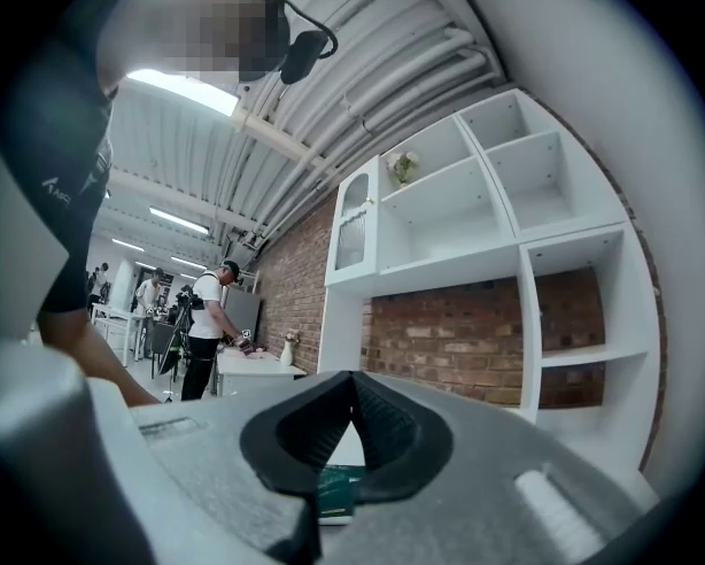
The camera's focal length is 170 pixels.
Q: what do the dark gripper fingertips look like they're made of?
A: They look like ribbed black rubber or soft plastic.
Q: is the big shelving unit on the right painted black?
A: No, it's white.
Q: How far off is pixel [301, 130] from whoever took this picture (millimetres)? Answer in JSON.
A: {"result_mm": 1470}
Q: pixel [489, 348] further than 1100 millimetres from cam
Answer in JSON.
A: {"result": false}
Q: The person at [202, 329] — depth (millimetres)? Answer in JSON.
A: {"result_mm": 1190}
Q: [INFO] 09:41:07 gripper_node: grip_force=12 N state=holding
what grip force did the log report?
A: 12 N
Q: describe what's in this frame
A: A fisheye view over a gripper shows a room with a white shelving unit against brickwork, someone close by on the left, and other people at white tables in the background.
Q: Looking at this photo, what's the depth of pixel [495, 382] (millimetres)? Answer in JSON.
A: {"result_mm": 459}
